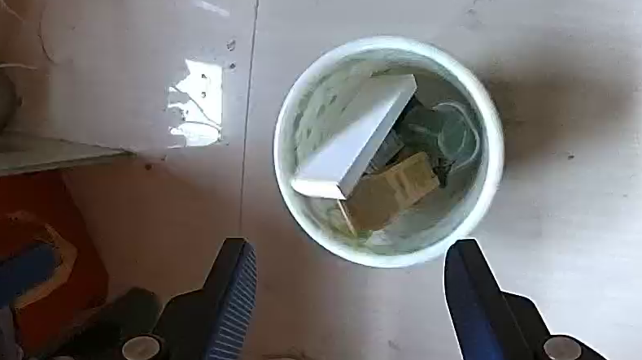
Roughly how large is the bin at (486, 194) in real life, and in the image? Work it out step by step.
True span ≈ 18.2 cm
Edge pixels: (295, 82), (480, 222)
Span in the image = √((480 - 295)² + (222 - 82)²) = 232 px
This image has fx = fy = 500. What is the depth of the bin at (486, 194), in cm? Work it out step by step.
Distance from the camera = focal length × true span / span in the image = 500 × 18.2 / 232 = 39.2 cm
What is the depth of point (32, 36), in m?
0.707
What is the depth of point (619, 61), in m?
0.489
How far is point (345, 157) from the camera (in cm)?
40.7
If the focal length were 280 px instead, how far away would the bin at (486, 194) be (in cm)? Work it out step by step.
Distance from the camera = focal length × true span / span in the image = 280 × 18.2 / 232 = 22.0 cm
